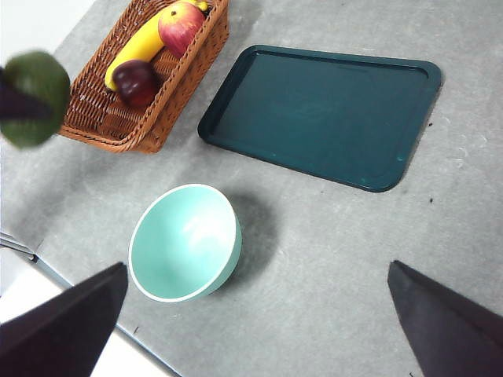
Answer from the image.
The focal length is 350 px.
Query: How deep is the teal bowl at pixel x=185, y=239 relative to the fingertips, in the gripper's pointing direction?
Result: Roughly 24.9cm.
Query: Which direction, left or right, aligns the end effector with the dark tray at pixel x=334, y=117?
Result: Right.
Query: How far to the left or right of where the gripper is pointing is the teal bowl?
Result: 8.2cm to the left.
Query: From the fingertips, how far forward (along the gripper axis) is the dark tray?
Result: Roughly 30.3cm.
